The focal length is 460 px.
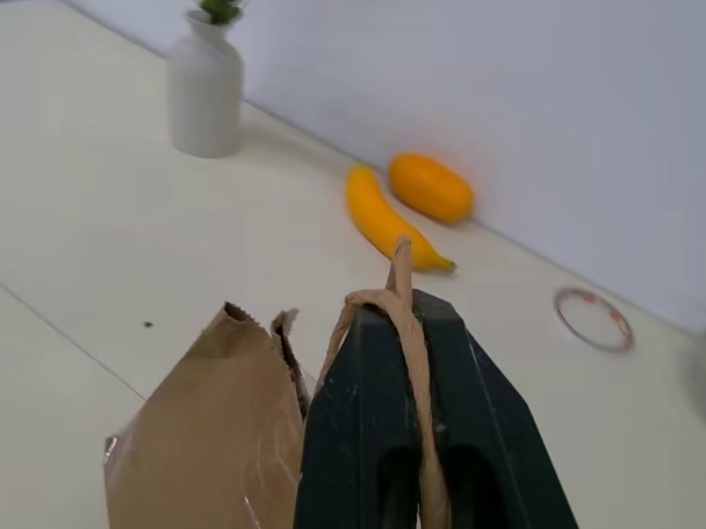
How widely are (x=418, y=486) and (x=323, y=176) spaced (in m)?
0.526

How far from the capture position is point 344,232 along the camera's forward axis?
494 mm

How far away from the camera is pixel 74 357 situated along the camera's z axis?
30.0 centimetres

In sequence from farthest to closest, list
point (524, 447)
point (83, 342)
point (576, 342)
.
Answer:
point (576, 342)
point (83, 342)
point (524, 447)

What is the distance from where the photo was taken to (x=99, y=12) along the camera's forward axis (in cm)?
73.3

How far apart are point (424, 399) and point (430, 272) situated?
42.7cm

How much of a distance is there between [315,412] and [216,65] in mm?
485

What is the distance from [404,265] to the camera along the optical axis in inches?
3.78

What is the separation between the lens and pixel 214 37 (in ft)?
1.507

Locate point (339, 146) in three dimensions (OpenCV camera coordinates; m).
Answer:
(-0.018, -0.161, 0.626)

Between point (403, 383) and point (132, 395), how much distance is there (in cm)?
28.2

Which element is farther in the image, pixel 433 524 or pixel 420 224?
pixel 420 224

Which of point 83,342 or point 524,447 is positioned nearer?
point 524,447

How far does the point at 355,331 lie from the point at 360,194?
449mm

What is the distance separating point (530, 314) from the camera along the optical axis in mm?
479

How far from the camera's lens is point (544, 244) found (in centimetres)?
56.2

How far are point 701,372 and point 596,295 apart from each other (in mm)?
127

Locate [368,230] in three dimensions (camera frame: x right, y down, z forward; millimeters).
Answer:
(17, -37, 490)

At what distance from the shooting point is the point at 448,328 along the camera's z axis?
0.074 m

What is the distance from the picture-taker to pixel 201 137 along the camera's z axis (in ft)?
1.678

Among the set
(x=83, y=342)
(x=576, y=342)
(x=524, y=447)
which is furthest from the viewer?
(x=576, y=342)

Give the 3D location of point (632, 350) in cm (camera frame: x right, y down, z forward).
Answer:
(29.6, 9.2, 48.0)
